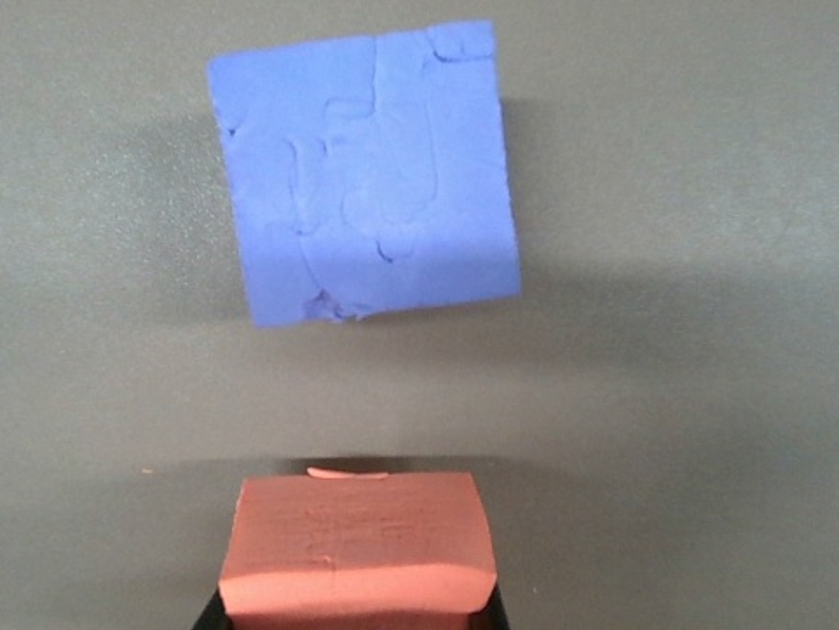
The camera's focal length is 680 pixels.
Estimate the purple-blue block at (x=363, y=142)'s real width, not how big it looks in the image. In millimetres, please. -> 60 mm
